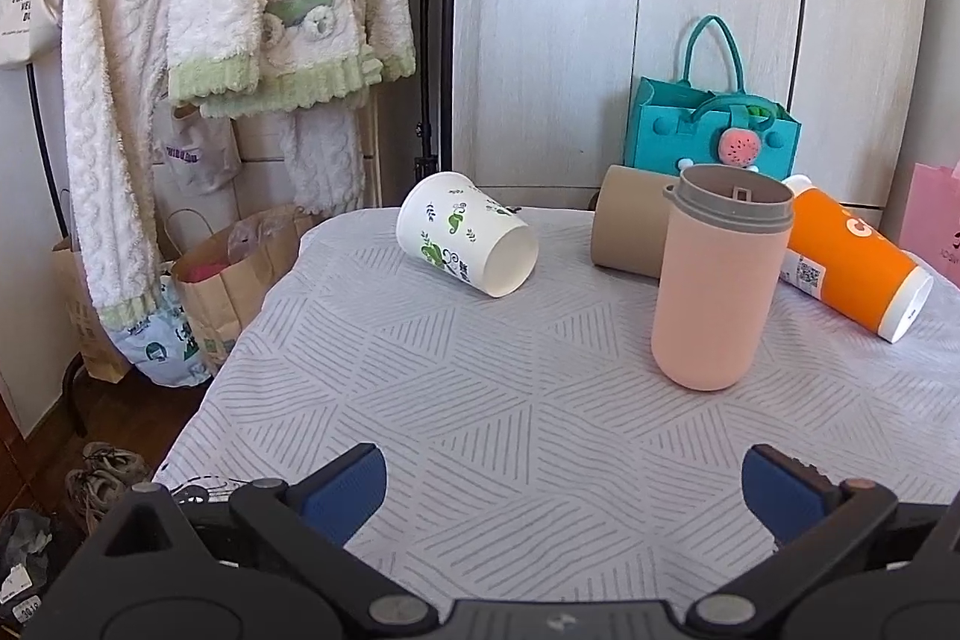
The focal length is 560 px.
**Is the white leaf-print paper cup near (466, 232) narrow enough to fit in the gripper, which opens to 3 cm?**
nope

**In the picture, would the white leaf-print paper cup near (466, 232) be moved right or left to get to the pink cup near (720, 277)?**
right

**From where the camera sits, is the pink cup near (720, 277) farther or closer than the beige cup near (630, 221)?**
closer

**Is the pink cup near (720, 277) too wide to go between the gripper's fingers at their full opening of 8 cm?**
nope

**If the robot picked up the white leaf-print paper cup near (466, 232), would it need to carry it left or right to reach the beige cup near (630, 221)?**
right

